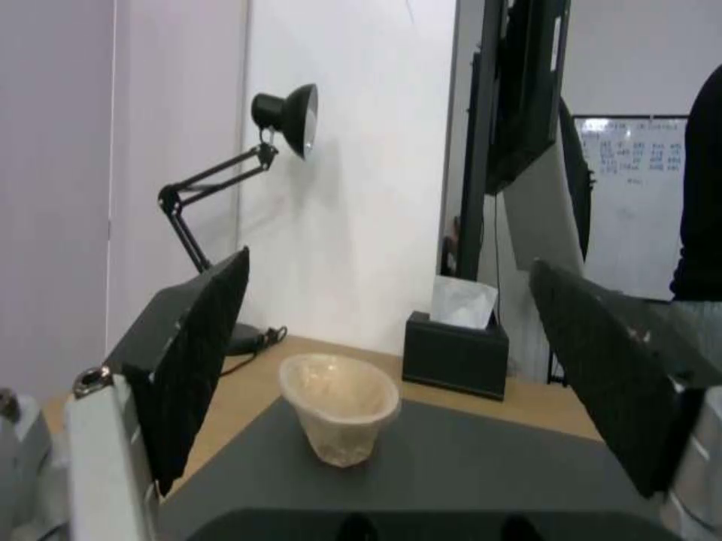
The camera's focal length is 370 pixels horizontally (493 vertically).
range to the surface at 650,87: 242 cm
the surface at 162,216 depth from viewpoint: 103 cm
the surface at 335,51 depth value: 92 cm
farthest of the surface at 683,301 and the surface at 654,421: the surface at 683,301
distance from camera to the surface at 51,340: 92 cm
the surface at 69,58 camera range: 90 cm
